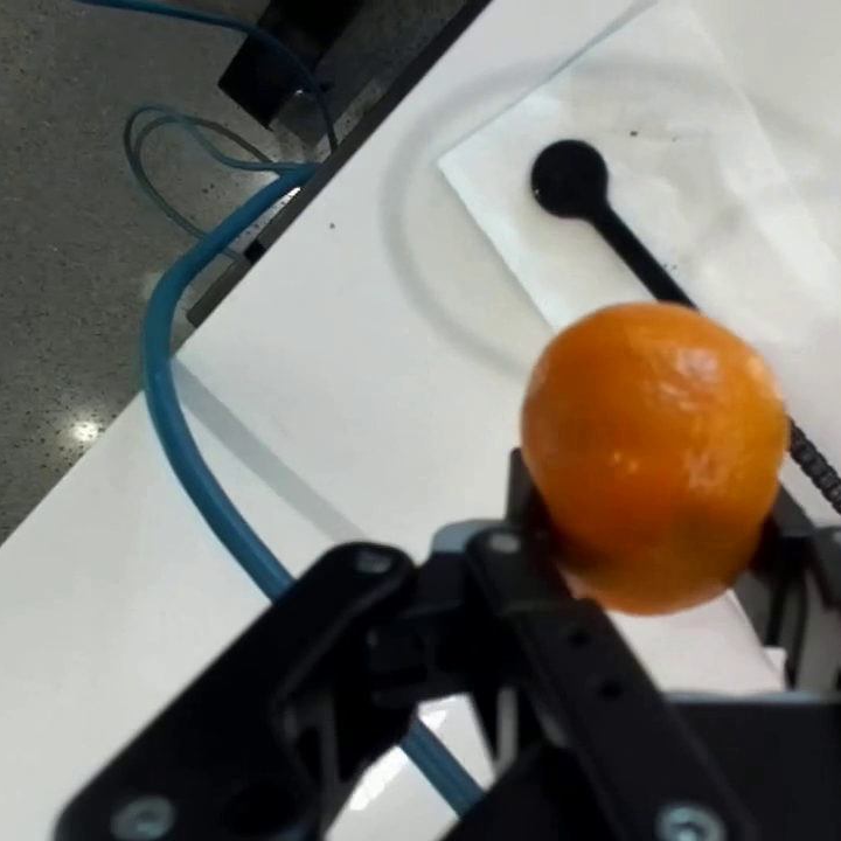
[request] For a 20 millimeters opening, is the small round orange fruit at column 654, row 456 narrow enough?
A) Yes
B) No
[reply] B
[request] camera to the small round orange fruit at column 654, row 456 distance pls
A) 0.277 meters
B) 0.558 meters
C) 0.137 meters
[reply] C
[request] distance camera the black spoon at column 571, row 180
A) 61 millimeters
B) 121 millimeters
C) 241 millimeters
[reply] C
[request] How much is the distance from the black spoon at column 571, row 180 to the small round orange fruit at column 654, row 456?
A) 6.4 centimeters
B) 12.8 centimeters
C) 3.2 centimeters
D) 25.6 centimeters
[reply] B
